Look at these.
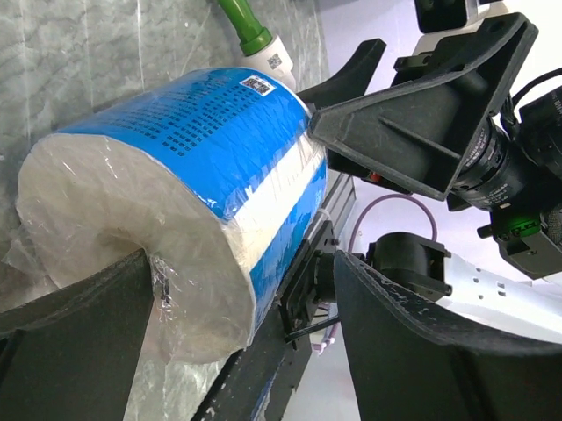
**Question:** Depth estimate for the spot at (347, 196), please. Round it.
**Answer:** About 0.69 m

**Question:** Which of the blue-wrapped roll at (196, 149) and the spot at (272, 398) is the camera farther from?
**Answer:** The spot at (272, 398)

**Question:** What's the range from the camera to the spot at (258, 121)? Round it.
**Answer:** About 0.16 m

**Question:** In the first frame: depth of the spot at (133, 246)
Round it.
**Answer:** About 0.13 m

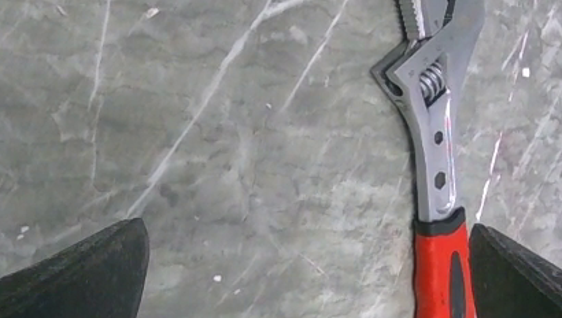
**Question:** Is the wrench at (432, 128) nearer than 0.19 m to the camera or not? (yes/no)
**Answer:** No

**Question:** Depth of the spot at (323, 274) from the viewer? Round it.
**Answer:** About 0.26 m

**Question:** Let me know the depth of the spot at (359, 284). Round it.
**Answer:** About 0.27 m

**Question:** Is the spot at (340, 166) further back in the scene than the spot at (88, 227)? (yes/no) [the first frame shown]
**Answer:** Yes

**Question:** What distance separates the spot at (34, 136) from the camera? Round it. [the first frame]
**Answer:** About 0.17 m

